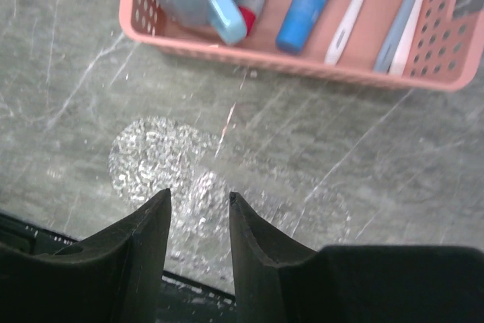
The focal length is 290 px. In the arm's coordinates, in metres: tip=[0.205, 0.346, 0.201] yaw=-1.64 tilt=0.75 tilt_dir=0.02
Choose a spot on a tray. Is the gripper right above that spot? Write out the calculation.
Tray: pixel (316, 46)
Where the gripper would land: (219, 156)
Offset right in the picture ≈ 0.104 m
Offset up in the picture ≈ 0.120 m
Picture right, in the arm's axes = (cos(yaw), sin(yaw)) = (cos(-1.64), sin(-1.64)) = (-0.069, -0.998)
Picture up, in the arm's axes = (-sin(yaw), cos(yaw)) = (0.998, -0.069)
Move = offset right × picture right + offset up × picture up = 0.104 × (-0.069, -0.998) + 0.120 × (0.998, -0.069) = (0.113, -0.112) m
Goal = tip + move = (0.205, 0.346) + (0.113, -0.112) = (0.318, 0.234) m
Distance to move = √(0.113² + (-0.112)²) = 0.159 m
Lined up (within 0.02 m)? 0.159 ≥ 0.02, so no
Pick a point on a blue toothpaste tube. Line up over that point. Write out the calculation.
Blue toothpaste tube: pixel (298, 20)
Where the gripper would land: (219, 156)
Offset right in the picture ≈ 0.080 m
Offset up in the picture ≈ 0.140 m
Picture right, in the arm's axes = (cos(yaw), sin(yaw)) = (cos(-1.64), sin(-1.64)) = (-0.069, -0.998)
Picture up, in the arm's axes = (-sin(yaw), cos(yaw)) = (0.998, -0.069)
Move = offset right × picture right + offset up × picture up = 0.080 × (-0.069, -0.998) + 0.140 × (0.998, -0.069) = (0.134, -0.090) m
Goal = tip + move = (0.205, 0.346) + (0.134, -0.090) = (0.339, 0.256) m
Distance to move = √(0.134² + (-0.090)²) = 0.161 m
Lined up to begin with (within 0.02 m)? 0.161 ≥ 0.02, so no
